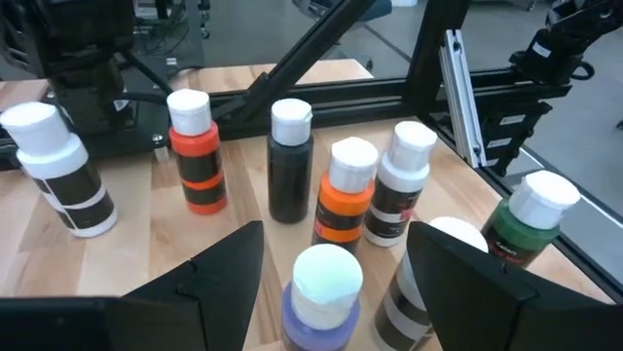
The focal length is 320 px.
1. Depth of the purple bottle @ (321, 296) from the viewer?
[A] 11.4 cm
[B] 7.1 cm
[A] 11.4 cm
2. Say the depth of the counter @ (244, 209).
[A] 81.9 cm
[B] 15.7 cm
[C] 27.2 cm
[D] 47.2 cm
[C] 27.2 cm
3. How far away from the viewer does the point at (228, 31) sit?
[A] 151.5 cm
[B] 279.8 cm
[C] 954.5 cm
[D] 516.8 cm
[B] 279.8 cm
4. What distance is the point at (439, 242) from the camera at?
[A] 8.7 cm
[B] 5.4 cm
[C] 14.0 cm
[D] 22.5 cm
[A] 8.7 cm
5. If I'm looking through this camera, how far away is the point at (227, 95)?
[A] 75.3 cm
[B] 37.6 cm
[B] 37.6 cm
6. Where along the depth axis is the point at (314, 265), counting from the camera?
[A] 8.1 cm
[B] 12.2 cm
[B] 12.2 cm
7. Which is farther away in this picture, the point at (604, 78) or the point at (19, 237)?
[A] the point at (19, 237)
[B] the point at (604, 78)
[B] the point at (604, 78)
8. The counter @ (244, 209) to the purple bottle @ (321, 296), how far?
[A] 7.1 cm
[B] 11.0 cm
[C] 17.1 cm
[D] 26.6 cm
[C] 17.1 cm
